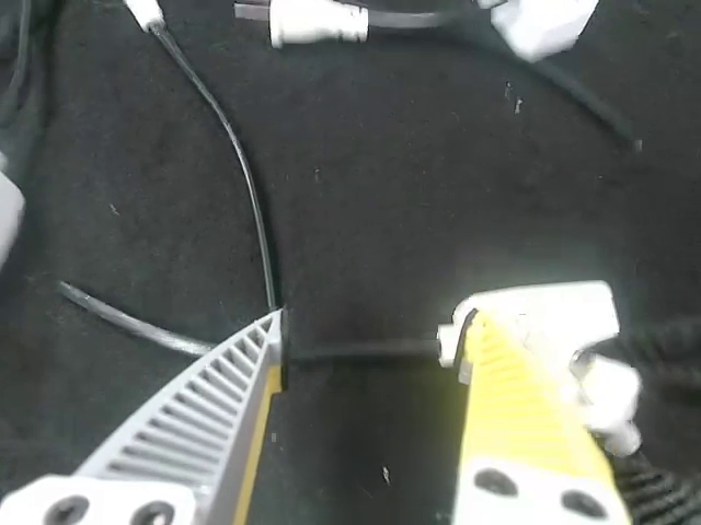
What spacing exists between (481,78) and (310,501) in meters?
0.174

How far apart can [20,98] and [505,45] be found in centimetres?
19.3

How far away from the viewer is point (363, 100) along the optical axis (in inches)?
7.87

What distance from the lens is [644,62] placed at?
0.731ft

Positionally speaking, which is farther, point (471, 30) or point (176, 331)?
point (471, 30)

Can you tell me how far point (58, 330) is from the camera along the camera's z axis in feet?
0.522

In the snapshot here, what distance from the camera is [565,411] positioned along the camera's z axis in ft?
0.285

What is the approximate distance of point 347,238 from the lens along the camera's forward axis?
0.180 m

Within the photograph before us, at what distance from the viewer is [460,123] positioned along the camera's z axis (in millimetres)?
201

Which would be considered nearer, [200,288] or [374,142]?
[200,288]

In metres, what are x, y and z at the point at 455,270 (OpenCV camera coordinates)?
(0.043, 0.006, 0.180)

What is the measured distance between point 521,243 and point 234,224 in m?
0.106

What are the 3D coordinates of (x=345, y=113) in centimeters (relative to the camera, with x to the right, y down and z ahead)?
(0.3, -5.6, 19.7)

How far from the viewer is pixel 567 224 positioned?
7.54 inches

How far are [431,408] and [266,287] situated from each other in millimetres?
67

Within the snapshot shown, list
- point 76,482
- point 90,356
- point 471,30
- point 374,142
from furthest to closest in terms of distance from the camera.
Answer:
1. point 471,30
2. point 374,142
3. point 90,356
4. point 76,482

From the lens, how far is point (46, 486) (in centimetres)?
6.9

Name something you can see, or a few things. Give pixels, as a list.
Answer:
- black cable [362,350]
